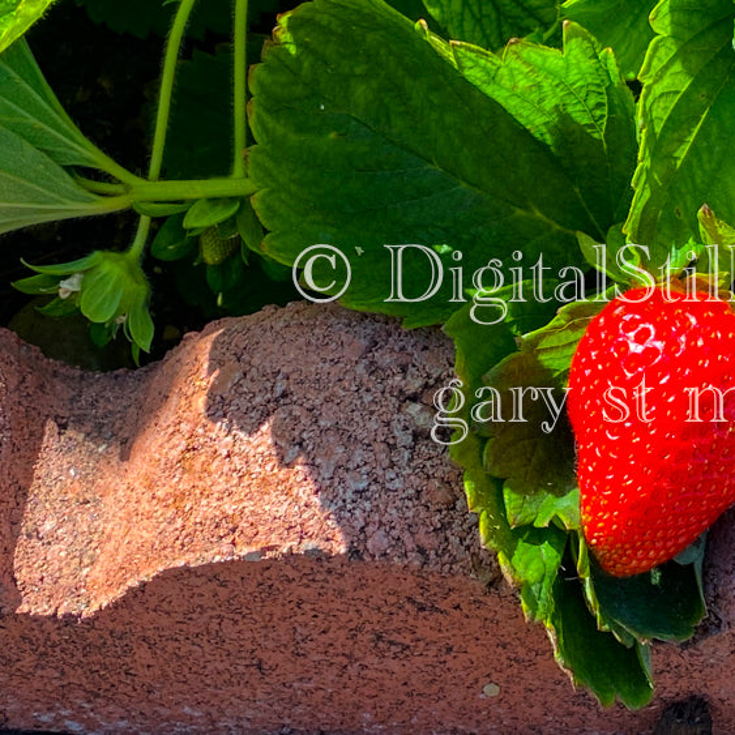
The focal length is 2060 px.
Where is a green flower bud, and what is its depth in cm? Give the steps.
Position in the image: (98, 293)
Opposite edges: (25, 264), (150, 313)
Apparent size = √((150 - 25)² + (313 - 264)²) = 134 px
Actual size ≈ 2.1 cm
Distance = focal length · actual size / apparent size = 2060 · 2.1 / 134 = 32.3 cm
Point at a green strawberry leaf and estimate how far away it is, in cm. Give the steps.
Position in the image: (482, 487)
Opposite edges: (456, 312), (534, 618)
Apparent size = √((534 - 456)² + (618 - 312)²) = 316 px
Actual size ≈ 4.5 cm
Distance = focal length · actual size / apparent size = 2060 · 4.5 / 316 = 29.3 cm
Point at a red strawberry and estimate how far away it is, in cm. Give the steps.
Position in the image: (667, 421)
Opposite edges: (631, 575), (696, 290)
Apparent size = √((696 - 631)² + (575 - 290)²) = 292 px
Actual size ≈ 4.1 cm
Distance = focal length · actual size / apparent size = 2060 · 4.1 / 292 = 28.9 cm
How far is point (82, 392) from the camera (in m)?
0.337
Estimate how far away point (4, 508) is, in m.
0.321
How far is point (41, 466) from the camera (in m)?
0.327
